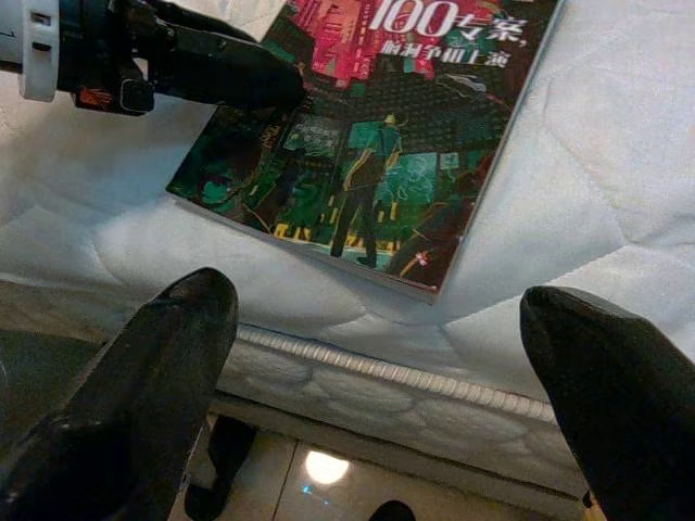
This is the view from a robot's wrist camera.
how far away is point (139, 321) from the camera in this shot
I need it in cm. -> 7.2 cm
how far away is point (458, 355) from the camera in this shot
I need it in cm. -> 21.5 cm
how far away is point (630, 291) from the camera in this shot
I need it in cm. -> 18.3 cm
how far away is point (172, 423) from the camera in this shot
I need it in cm. -> 6.7 cm
how far away is point (622, 75) from the camera in this shot
I need it in cm. -> 20.6 cm
how far away is point (96, 160) from the camera in this shot
I need it in cm. -> 22.8 cm
How much distance separates the camera from point (255, 145), in cm? -> 21.8 cm
Please compute the straight-line distance between point (255, 145) and point (96, 160). I need it in cm. -> 8.7 cm
